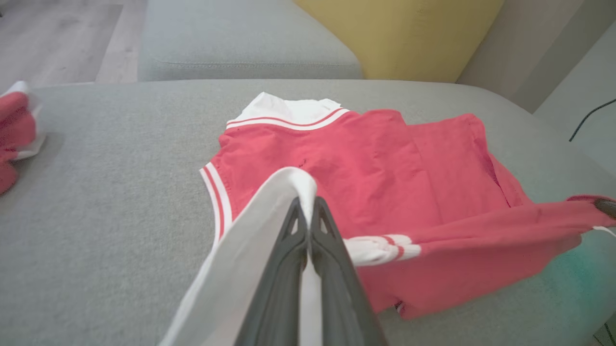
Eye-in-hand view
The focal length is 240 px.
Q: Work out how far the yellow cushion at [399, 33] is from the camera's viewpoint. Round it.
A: It's roughly 60 centimeters from the lens.
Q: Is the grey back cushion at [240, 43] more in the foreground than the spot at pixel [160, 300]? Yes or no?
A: no
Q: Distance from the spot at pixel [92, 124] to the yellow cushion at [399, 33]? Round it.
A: 67 centimeters
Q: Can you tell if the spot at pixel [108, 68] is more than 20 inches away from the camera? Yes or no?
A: yes
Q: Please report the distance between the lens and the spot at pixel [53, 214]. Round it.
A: The depth is 18 centimeters.
